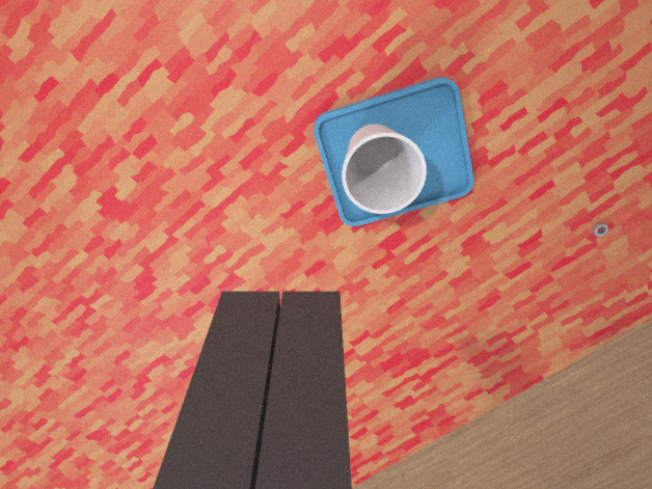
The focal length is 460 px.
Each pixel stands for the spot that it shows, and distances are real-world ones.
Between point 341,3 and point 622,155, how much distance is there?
30.4 centimetres

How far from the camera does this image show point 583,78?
1.368 ft

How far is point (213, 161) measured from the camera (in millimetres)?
445

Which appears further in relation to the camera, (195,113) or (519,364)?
(519,364)

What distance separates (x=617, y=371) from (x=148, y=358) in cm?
167.9

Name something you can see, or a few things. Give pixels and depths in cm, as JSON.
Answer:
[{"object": "cup", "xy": [382, 169], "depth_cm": 44.4}, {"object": "tray", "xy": [413, 118], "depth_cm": 42.8}, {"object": "nut", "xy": [601, 231], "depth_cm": 48.4}]

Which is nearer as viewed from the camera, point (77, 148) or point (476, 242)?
point (77, 148)

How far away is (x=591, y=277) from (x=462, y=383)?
0.641ft

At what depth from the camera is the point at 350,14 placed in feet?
1.28

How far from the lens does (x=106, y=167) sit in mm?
446

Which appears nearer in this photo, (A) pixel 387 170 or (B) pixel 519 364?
(A) pixel 387 170

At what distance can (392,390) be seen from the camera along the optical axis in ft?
1.91

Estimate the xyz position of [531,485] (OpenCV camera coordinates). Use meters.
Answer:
(0.843, 0.990, 1.914)

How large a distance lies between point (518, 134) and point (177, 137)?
1.055 feet

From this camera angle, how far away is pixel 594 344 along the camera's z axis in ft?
1.82

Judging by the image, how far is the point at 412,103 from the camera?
1.382 feet

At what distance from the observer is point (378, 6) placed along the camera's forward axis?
388 mm

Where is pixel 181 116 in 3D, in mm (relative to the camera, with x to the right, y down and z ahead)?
(-133, -117, 426)
